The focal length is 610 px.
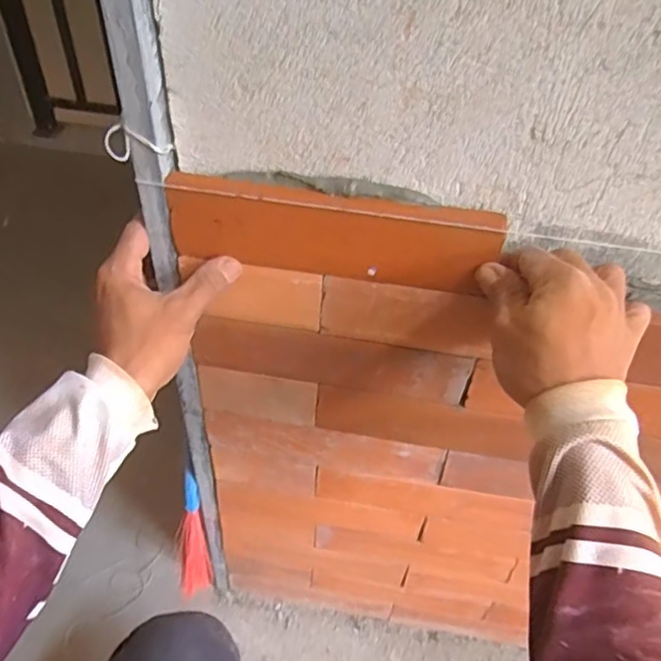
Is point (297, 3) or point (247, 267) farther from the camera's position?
point (247, 267)

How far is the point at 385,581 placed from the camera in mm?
788

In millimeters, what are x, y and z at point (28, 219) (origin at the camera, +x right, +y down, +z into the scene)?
(-731, -269, 1478)

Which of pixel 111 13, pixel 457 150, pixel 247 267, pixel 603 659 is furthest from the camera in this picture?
pixel 247 267

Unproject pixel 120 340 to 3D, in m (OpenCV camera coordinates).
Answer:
(-0.139, 0.007, 0.404)

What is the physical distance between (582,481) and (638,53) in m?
0.23

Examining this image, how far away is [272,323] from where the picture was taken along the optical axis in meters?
0.48

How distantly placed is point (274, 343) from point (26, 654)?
61.9cm

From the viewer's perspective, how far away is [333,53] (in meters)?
0.36

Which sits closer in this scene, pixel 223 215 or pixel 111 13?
pixel 111 13

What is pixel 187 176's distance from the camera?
0.42 meters

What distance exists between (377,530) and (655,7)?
560 millimetres

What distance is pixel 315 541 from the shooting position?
0.74m

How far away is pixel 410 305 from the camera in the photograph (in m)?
0.45

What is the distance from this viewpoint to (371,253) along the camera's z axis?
16.68 inches

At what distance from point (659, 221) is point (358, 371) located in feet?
0.81

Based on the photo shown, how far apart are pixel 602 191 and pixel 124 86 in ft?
1.00

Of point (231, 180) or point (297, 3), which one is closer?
point (297, 3)

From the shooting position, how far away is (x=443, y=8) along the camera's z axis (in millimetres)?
332

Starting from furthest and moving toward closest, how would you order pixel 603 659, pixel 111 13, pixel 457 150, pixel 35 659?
pixel 35 659, pixel 457 150, pixel 111 13, pixel 603 659

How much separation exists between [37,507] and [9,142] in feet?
4.90

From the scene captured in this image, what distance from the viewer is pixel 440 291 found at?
1.431 feet

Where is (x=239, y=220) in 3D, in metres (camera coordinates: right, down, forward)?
(-0.063, -0.076, 0.421)
